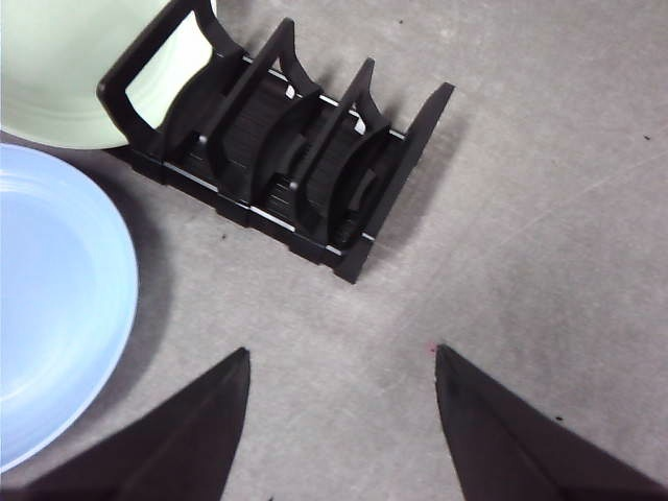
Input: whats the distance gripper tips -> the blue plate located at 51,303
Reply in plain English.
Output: Estimated at 239 millimeters.
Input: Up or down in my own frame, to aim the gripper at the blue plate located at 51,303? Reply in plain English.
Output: Move the gripper down.
